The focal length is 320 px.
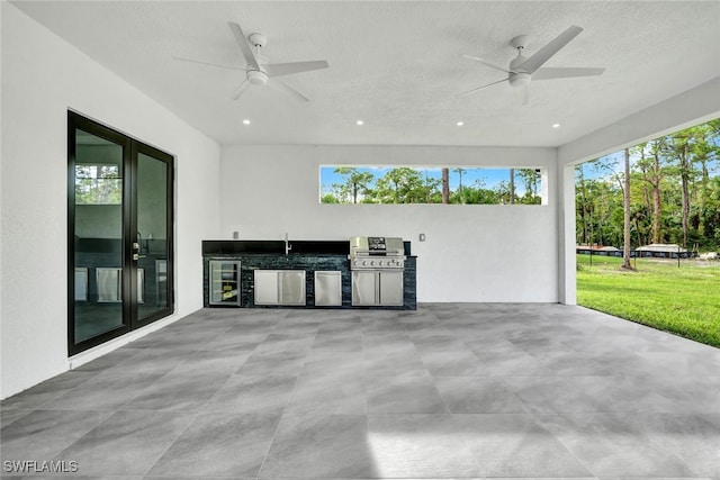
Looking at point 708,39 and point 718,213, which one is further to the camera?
point 718,213

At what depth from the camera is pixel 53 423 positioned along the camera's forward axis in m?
2.02

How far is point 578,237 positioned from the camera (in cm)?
734

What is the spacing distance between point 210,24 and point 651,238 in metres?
7.83

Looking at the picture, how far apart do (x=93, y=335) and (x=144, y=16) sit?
293 centimetres

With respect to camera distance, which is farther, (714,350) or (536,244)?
(536,244)

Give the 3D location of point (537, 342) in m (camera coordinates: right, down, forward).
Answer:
(2.02, 1.17, 3.68)

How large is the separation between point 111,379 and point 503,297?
5769mm

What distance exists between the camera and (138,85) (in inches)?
143

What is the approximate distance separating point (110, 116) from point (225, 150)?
8.68ft

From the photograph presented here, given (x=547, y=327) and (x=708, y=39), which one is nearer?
(x=708, y=39)

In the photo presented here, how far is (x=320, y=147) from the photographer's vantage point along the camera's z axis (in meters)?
6.01

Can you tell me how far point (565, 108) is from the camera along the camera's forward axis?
13.8 ft

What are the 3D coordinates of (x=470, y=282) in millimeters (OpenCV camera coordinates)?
(2064, 796, 6012)

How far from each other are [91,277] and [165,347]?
1.02m

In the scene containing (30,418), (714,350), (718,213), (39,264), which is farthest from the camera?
(718,213)

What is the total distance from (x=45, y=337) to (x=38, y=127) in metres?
1.70

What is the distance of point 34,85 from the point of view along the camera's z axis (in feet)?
8.36

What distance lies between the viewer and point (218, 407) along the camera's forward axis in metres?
2.22

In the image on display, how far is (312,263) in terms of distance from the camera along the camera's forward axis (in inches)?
214

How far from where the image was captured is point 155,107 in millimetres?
4098

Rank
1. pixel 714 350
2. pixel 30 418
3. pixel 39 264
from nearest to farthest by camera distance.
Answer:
1. pixel 30 418
2. pixel 39 264
3. pixel 714 350

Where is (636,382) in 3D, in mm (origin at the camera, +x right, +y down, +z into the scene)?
(2254, 1166, 2635)
